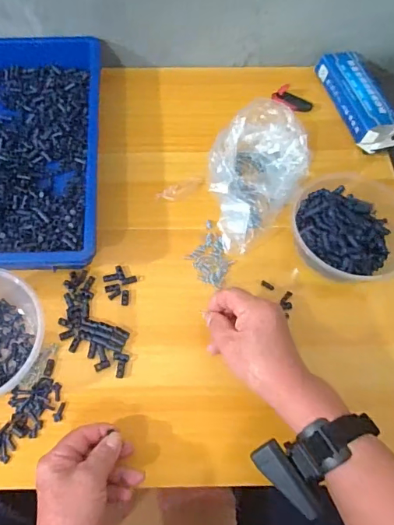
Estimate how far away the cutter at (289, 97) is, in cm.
65.8
